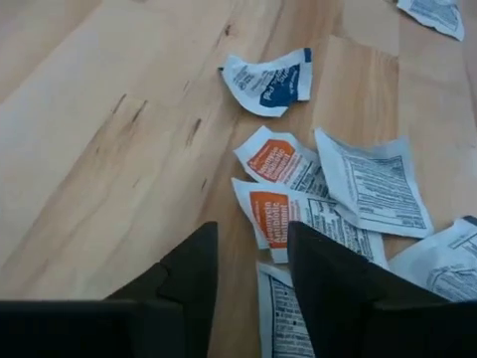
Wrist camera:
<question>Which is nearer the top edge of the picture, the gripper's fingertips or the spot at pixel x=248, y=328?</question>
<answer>The gripper's fingertips are closer to the top edge than the spot at pixel x=248, y=328.</answer>
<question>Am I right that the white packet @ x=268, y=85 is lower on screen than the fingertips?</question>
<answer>No.</answer>
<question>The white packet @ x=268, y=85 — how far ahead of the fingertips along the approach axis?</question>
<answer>Estimated 0.067 m.</answer>
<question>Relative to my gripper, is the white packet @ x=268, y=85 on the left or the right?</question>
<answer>Right.</answer>
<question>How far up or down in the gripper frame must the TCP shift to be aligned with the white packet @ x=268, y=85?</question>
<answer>Move 0.046 m up.</answer>
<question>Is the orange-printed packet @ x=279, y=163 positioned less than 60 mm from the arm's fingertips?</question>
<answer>Yes</answer>
